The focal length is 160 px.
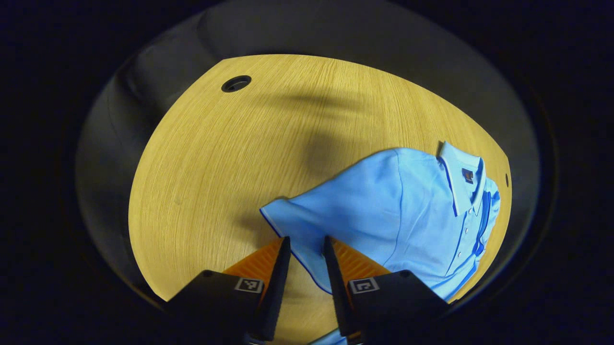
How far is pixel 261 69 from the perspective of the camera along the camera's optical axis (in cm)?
20.1

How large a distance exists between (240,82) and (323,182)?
9.03 inches

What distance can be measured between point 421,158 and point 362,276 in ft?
0.54

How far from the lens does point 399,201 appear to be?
0.476 feet

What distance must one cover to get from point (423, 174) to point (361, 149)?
0.09 meters

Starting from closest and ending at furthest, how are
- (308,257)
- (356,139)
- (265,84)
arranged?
(308,257) → (356,139) → (265,84)

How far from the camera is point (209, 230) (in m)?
0.14

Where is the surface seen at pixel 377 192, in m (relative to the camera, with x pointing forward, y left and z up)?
(0.148, -0.073, -0.019)

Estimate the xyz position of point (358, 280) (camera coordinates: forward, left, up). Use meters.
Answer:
(0.065, -0.029, -0.067)

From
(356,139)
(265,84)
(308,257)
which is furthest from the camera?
(265,84)

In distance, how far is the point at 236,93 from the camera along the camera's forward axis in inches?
7.28

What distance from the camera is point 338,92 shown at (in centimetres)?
18.4

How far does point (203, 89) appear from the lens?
19.3 centimetres

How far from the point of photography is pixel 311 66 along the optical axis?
20.1 cm

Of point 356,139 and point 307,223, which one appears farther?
point 356,139

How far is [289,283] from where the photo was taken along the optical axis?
126 mm

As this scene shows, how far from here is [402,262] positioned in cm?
12.5

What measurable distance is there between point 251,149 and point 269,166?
0.03 meters

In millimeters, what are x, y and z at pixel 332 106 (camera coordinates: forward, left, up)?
(178, -33, 104)

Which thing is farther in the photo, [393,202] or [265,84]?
[265,84]

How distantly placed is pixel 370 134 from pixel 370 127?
13 millimetres

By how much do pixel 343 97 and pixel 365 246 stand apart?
8.27 inches

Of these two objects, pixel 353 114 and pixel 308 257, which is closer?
pixel 308 257
